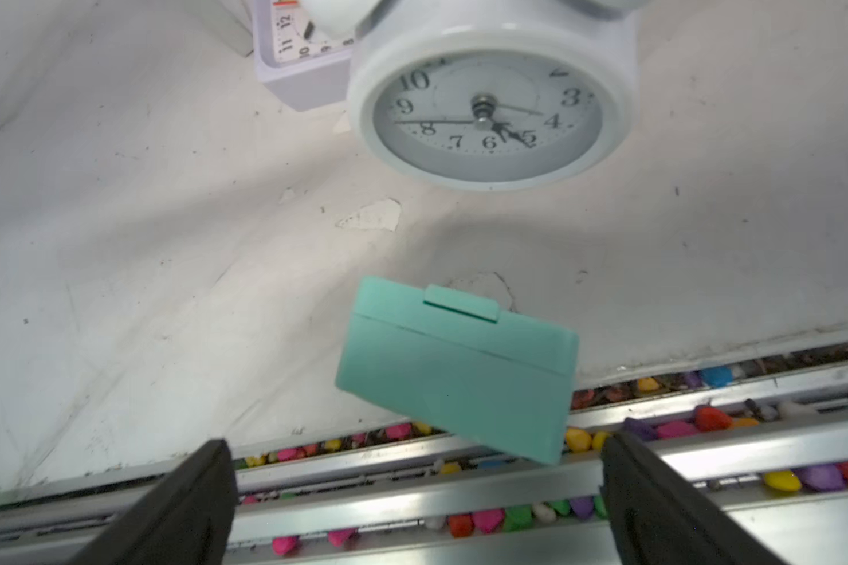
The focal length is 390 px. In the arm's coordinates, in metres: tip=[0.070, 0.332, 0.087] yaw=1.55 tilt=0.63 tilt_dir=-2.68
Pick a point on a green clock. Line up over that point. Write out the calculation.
Green clock: pixel (458, 372)
Spot straight below the gripper: (434, 435)
Error right in the image ≈ 0.007 m
Error up in the image ≈ 0.017 m
Image right, in the arm's axes = (cos(yaw), sin(yaw)) = (cos(1.55), sin(1.55)) = (0.021, 1.000)
Image up, in the arm's axes = (-sin(yaw), cos(yaw)) = (-1.000, 0.021)
Move = error right * image right + error up * image up = 0.007 * (0.021, 1.000) + 0.017 * (-1.000, 0.021) = (-0.017, 0.007) m
Goal = tip + move = (0.070, 0.332) + (-0.017, 0.007) = (0.053, 0.339) m
Distance to move = sqrt((-0.017)^2 + 0.007^2) = 0.018 m
Lined up to begin with (within 0.02 m)? 0.018 < 0.02, so yes
